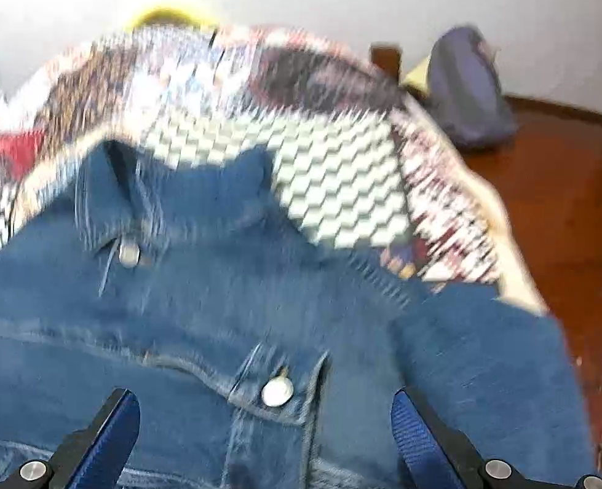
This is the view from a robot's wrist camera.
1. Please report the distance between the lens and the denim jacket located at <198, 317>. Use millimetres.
265 mm
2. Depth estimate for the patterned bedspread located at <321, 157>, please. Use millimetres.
385 mm
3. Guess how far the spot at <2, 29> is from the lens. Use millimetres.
1033 mm
